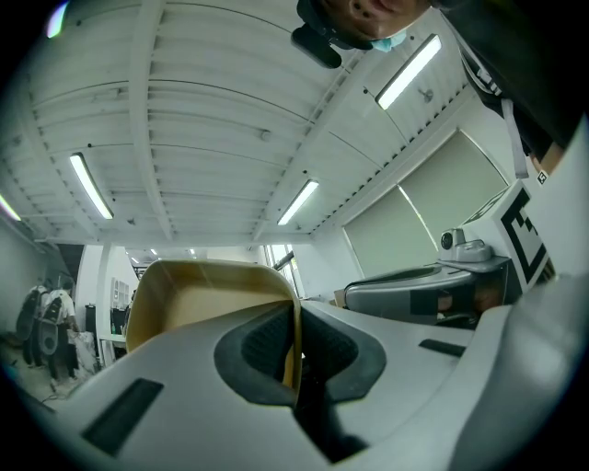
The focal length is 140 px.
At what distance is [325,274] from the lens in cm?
417.7

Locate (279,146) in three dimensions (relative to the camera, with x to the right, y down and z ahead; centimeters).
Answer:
(-19.6, -117.7, 167.8)

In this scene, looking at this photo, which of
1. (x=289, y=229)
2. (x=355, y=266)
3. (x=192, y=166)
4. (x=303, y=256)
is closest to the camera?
(x=192, y=166)

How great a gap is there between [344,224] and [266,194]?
2235 mm

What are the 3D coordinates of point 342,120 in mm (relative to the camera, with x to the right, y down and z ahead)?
(652, -1537, 1501)

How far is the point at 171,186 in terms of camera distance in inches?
63.34

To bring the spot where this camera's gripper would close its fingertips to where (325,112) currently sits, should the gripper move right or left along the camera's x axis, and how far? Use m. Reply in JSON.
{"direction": "right", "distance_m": 0.368}

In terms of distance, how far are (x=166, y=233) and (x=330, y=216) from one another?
3.99 meters

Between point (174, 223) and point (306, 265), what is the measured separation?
4.00 metres

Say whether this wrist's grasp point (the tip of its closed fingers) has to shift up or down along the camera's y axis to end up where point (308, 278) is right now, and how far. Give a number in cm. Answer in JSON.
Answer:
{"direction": "down", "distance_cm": 147.7}

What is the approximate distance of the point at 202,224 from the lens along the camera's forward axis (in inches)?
102.24

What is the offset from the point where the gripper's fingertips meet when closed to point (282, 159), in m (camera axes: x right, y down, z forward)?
(-0.168, -1.146, 1.770)

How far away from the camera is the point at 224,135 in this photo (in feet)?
4.33

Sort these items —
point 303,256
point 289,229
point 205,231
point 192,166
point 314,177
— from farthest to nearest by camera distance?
point 303,256
point 289,229
point 205,231
point 314,177
point 192,166

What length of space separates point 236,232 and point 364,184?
10.736ft

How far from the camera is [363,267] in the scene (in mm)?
3314

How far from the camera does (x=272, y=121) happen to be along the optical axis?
4.425ft

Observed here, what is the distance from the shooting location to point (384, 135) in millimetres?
1815

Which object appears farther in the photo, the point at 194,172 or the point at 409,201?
the point at 409,201

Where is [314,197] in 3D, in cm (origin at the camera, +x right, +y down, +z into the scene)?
(43.5, -80.5, 292.3)

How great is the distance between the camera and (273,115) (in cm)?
128.4

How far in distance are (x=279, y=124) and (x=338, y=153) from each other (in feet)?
3.50

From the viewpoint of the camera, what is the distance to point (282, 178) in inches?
84.88

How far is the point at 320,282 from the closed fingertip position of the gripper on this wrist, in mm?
4555

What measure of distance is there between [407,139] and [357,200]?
5.634ft

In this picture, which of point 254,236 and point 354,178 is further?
point 254,236

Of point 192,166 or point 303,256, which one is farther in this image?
point 303,256
